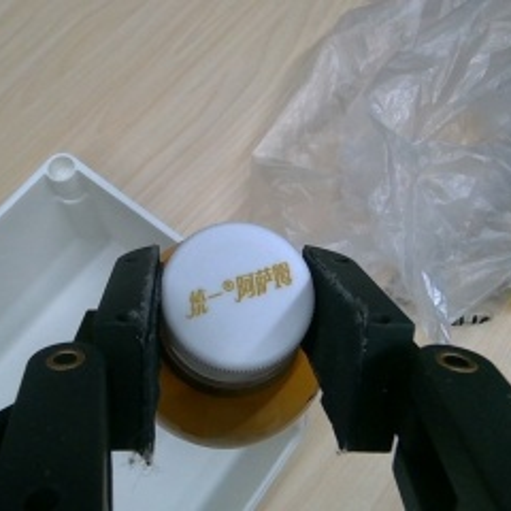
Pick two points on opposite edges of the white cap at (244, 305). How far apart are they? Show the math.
True span ≈ 2.9 cm
Edges: (162, 305), (311, 305)
Span in pixels = 311 - 162 = 149 px
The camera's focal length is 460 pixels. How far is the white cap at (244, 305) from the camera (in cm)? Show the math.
Depth = focal length * true span / span in pixels = 460 * 2.9 / 149 = 9.0 cm
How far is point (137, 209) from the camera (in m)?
0.26
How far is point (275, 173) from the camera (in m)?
0.31
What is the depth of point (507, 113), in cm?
32.9
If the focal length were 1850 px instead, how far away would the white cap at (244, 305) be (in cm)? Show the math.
Depth = focal length * true span / span in pixels = 1850 * 2.9 / 149 = 36.0 cm
